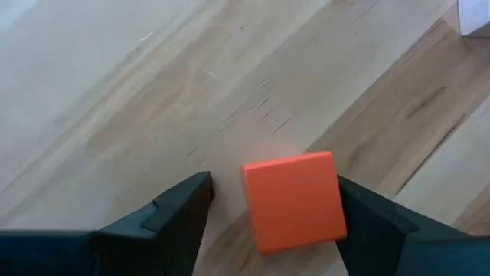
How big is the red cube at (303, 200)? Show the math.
Real size ≈ 2.9 cm
Endpoints: (250, 210), (340, 194)
Apparent size = √((340 − 250)² + (210 − 194)²) = 91 px
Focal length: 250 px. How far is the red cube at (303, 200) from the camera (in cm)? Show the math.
Distance from the camera = focal length × real size / apparent size = 250 × 2.9 / 91 = 8.0 cm
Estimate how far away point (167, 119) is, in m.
0.109
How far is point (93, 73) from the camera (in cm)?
11.0
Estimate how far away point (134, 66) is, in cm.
11.1
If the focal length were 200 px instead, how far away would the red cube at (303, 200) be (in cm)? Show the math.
Distance from the camera = focal length × real size / apparent size = 200 × 2.9 / 91 = 6.4 cm
